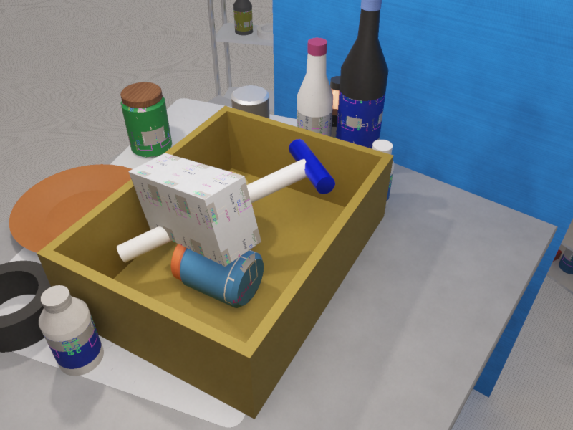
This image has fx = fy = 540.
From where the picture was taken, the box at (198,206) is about 615 mm away.
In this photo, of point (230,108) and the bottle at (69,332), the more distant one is point (230,108).
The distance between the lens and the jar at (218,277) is 685 mm.
